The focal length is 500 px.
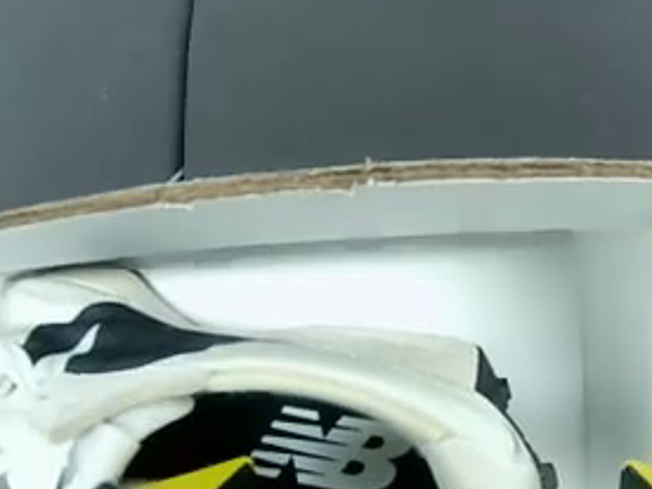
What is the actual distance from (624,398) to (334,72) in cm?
18.4

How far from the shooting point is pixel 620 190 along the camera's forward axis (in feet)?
0.337

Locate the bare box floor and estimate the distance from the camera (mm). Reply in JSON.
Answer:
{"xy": [553, 360], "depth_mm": 186}

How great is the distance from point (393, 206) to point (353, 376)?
0.138 feet

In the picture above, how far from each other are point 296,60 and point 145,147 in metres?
0.084

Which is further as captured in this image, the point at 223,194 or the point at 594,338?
the point at 594,338

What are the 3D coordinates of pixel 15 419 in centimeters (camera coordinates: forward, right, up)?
(11.4, -9.1, -4.4)

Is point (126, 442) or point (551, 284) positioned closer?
point (126, 442)

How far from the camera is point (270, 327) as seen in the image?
20.9cm

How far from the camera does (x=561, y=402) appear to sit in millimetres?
183

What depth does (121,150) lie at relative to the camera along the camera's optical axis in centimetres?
23.5

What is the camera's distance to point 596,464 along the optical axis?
166mm

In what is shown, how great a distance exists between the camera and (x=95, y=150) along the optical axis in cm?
23.7

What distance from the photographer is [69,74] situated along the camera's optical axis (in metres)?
0.249

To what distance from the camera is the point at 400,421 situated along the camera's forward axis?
10.4 cm

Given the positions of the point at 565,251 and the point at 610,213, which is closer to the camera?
the point at 610,213

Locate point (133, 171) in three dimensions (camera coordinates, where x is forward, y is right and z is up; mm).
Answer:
(232, -96, 37)

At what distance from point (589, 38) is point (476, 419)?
0.201 m
